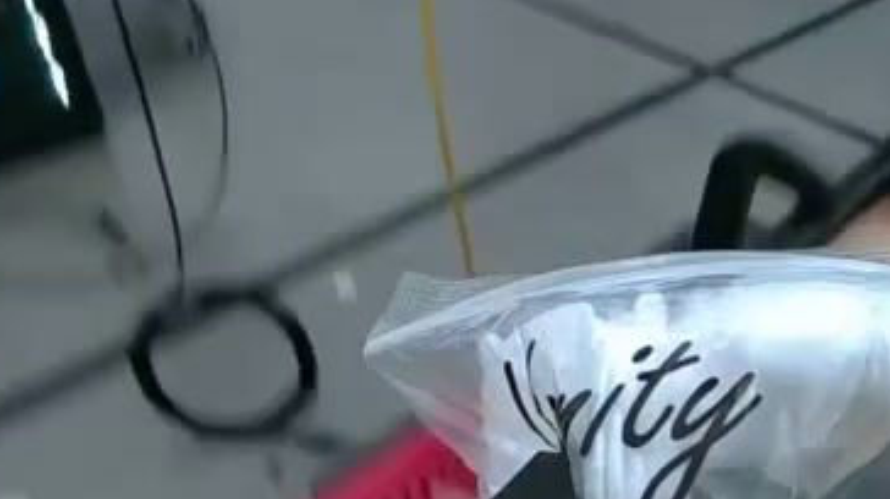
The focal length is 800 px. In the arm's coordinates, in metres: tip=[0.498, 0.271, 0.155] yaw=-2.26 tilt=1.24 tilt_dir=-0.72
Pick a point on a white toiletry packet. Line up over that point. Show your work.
White toiletry packet: at (700, 404)
Going straight down, the gripper lands at: (632, 467)
Gap right in the picture ≈ 0.004 m
Gap up in the picture ≈ -0.007 m (as if seen from straight overhead; perspective puts the point's pixel above the landing spot)
Picture right, in the arm's axes = (cos(yaw), sin(yaw)) = (cos(-2.26), sin(-2.26)) = (-0.636, -0.772)
Picture up, in the arm's axes = (-sin(yaw), cos(yaw)) = (0.772, -0.636)
Move = gap right × picture right + gap up × picture up = 0.004 × (-0.636, -0.772) + (-0.007) × (0.772, -0.636) = (-0.008, 0.001) m
Target = tip + move = (0.498, 0.271) + (-0.008, 0.001) = (0.490, 0.272) m
Length of the move = √((-0.008)² + 0.001²) = 0.008 m
Lined up to begin with (within 0.02 m)? 0.008 < 0.02, so yes
